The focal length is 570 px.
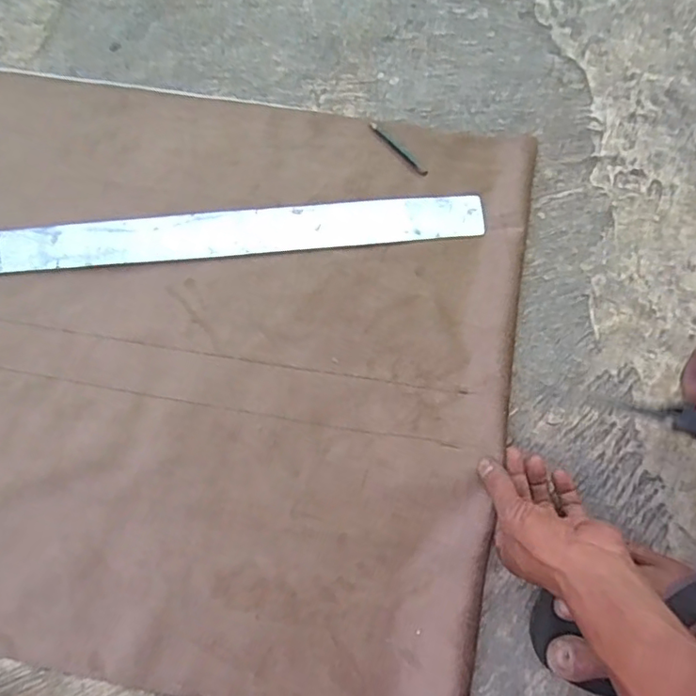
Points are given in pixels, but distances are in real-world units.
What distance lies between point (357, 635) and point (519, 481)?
19.6cm

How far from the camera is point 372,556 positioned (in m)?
0.517

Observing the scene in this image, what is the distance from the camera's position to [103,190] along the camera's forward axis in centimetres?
62.3

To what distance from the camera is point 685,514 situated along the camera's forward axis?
0.525 m

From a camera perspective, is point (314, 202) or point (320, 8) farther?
point (320, 8)

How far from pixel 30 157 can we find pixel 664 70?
2.348 feet

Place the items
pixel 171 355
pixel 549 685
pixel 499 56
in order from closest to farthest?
pixel 549 685 → pixel 171 355 → pixel 499 56

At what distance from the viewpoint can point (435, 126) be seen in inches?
25.23

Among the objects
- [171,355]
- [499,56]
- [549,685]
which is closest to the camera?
[549,685]

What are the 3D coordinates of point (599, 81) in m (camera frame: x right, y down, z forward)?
(0.283, -0.300, 0.646)

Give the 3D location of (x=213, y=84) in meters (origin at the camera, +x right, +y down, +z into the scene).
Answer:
(-0.154, -0.302, 0.657)

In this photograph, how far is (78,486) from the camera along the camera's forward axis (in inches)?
21.30

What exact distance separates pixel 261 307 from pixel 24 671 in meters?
0.387

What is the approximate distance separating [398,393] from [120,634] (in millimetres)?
328

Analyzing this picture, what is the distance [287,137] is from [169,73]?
162 millimetres

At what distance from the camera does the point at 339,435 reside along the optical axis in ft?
1.798

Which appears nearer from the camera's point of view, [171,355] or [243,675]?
[243,675]

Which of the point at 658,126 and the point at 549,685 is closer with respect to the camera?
the point at 549,685

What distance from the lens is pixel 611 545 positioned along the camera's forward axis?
0.416 meters

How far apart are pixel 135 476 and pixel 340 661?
0.250 meters

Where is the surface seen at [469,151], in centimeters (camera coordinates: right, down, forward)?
(13.2, -21.3, 62.4)

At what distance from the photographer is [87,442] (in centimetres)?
55.2

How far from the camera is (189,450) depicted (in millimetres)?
550
